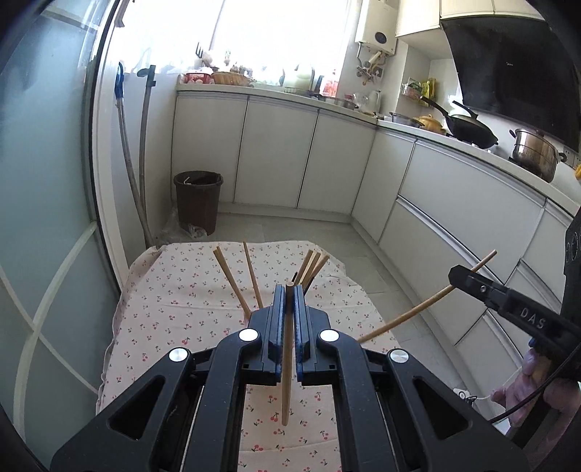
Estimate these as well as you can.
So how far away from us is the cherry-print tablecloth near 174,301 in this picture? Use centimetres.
43 cm from the camera.
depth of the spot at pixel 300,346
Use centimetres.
Looks like 8 cm.
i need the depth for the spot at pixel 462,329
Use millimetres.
It's roughly 613 mm from the lens.
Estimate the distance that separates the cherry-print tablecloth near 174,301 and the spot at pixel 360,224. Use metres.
It comes to 1.24 m.
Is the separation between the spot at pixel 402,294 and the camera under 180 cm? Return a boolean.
True
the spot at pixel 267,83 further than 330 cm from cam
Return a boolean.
False
